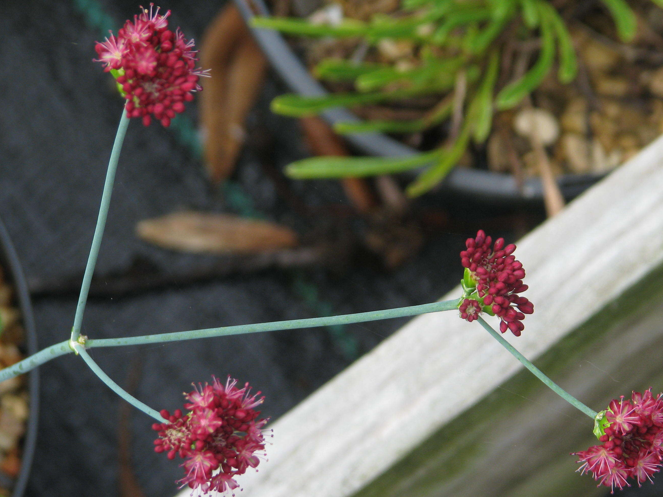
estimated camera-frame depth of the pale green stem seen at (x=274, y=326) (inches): 10.8
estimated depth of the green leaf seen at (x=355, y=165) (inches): 16.6
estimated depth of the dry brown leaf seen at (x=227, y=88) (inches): 19.6
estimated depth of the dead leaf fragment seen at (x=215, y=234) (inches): 19.7
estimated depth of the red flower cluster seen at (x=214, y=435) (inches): 11.0
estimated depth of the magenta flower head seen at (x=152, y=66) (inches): 11.0
